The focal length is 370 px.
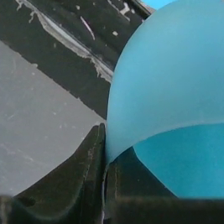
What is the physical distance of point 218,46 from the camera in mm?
119

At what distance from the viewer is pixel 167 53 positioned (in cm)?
12.5

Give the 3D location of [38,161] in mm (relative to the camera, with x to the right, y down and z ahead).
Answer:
(-91, 61, 463)

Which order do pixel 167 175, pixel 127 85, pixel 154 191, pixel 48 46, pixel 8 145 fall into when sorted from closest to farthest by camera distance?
1. pixel 154 191
2. pixel 127 85
3. pixel 167 175
4. pixel 48 46
5. pixel 8 145

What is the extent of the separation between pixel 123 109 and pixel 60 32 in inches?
9.45

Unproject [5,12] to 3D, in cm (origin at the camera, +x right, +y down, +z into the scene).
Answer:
(-10.1, -9.4, 34.2)

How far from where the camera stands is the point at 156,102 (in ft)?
0.364

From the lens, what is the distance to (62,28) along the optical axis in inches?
13.47

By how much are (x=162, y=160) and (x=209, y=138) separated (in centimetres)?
2.4

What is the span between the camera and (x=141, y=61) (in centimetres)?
13.2

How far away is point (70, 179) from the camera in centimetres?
8.9

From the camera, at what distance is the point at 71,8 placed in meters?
0.330

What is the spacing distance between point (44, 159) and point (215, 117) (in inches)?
15.07

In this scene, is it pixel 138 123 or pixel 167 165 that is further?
pixel 167 165

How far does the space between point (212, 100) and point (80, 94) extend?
287mm

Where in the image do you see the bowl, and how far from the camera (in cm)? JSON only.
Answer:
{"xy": [214, 72], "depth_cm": 11.1}

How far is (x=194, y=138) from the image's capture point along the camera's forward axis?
0.167 m

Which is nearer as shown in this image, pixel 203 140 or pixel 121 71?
pixel 121 71
